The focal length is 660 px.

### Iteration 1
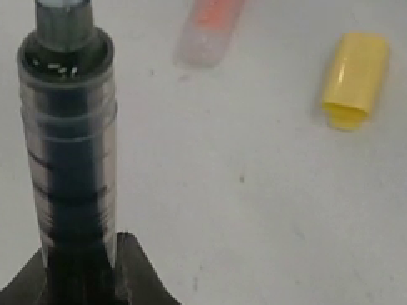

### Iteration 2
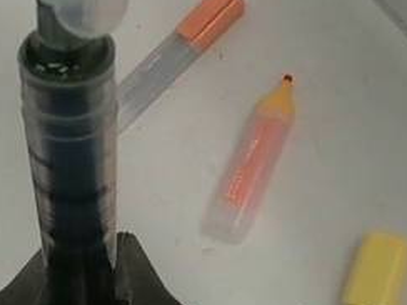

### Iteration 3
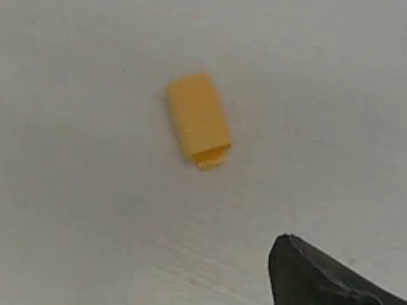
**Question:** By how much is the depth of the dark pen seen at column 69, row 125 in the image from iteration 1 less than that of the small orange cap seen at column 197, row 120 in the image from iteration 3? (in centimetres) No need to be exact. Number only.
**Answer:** 24

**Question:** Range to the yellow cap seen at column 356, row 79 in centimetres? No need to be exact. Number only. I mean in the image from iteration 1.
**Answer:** 31

